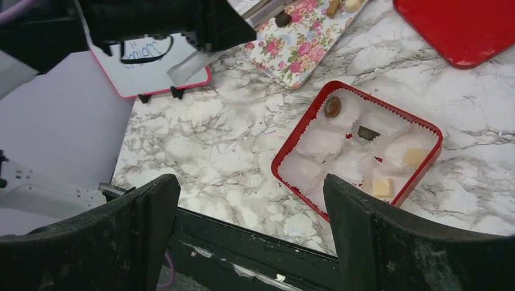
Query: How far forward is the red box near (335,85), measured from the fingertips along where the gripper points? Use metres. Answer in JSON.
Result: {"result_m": 0.270}
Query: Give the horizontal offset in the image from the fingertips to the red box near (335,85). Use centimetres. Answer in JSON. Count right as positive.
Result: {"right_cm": 13.0}
